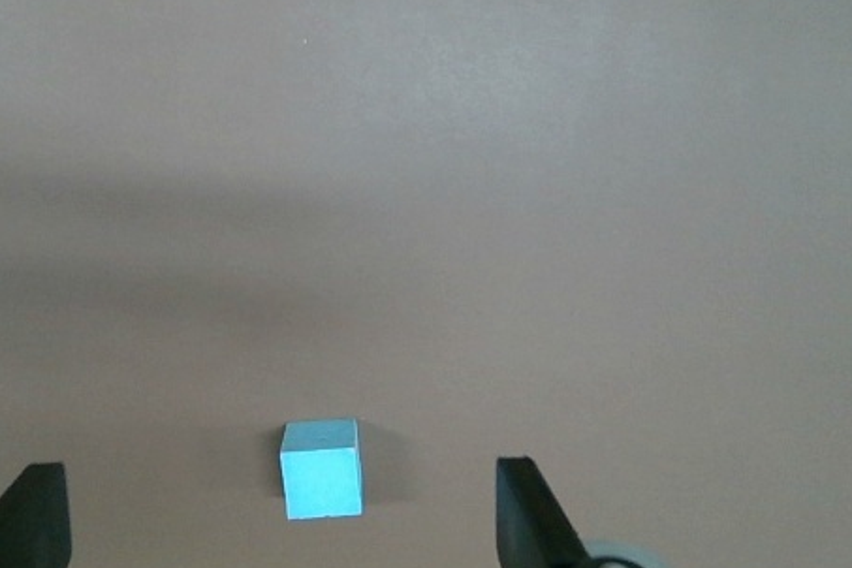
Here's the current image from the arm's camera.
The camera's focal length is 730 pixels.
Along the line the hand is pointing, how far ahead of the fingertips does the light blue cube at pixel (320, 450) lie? Around 400 mm to go.
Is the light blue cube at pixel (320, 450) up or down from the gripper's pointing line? Move down.
